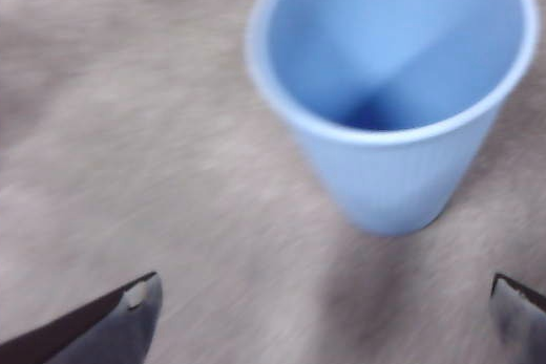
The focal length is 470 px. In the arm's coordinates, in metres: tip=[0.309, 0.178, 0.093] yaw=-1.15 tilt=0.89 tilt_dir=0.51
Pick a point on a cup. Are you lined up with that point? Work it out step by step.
Cup: at (394, 101)
Spot straight below the gripper: (346, 345)
Error right in the image ≈ 0.025 m
Error up in the image ≈ 0.098 m
Image right, in the arm's axes = (cos(yaw), sin(yaw)) = (cos(-1.15), sin(-1.15)) = (0.408, -0.913)
Image up, in the arm's axes = (-sin(yaw), cos(yaw)) = (0.913, 0.408)
Move = error right · image right + error up · image up = 0.025 · (0.408, -0.913) + 0.098 · (0.913, 0.408) = (0.100, 0.017) m
New position = tip + move = (0.309, 0.178) + (0.100, 0.017) = (0.409, 0.195) m
Distance to move = √(0.100² + 0.017²) = 0.101 m
Lined up (within 0.02 m)? 0.101 ≥ 0.02, so no
